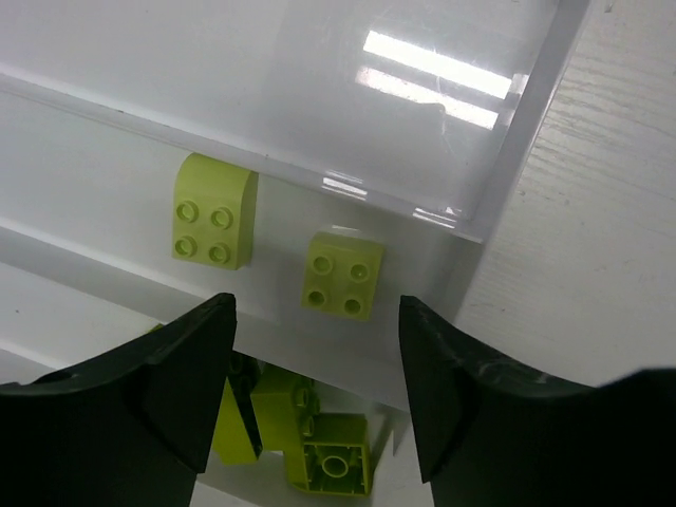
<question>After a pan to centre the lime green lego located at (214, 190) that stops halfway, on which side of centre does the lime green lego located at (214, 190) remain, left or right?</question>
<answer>Left</answer>
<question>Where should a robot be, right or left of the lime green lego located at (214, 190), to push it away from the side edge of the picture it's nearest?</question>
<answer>Left</answer>
